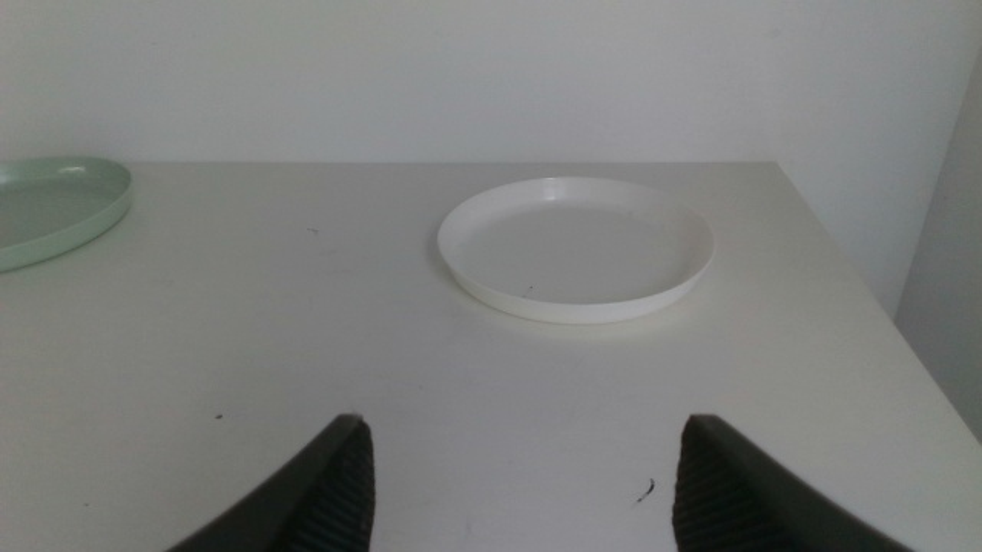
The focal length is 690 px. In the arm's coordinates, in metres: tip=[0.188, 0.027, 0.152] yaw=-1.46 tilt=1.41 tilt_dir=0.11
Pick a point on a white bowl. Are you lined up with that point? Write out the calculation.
White bowl: at (576, 244)
Spot straight below the gripper: below the image
Gap right in the image ~ 0.048 m
Gap up in the image ~ 0.352 m
Image right, in the arm's axes = (cos(yaw), sin(yaw)) = (cos(-1.46), sin(-1.46)) = (0.111, -0.994)
Image up, in the arm's axes = (-sin(yaw), cos(yaw)) = (0.994, 0.111)
Move = gap right * image right + gap up * image up = 0.048 * (0.111, -0.994) + 0.352 * (0.994, 0.111) = (0.355, -0.009) m
New position = tip + move = (0.188, 0.027) + (0.355, -0.009) = (0.543, 0.018) m
Distance to move = sqrt(0.355**2 + (-0.009)**2) = 0.355 m
Lined up (within 0.02 m)? 0.355 >= 0.02, so no
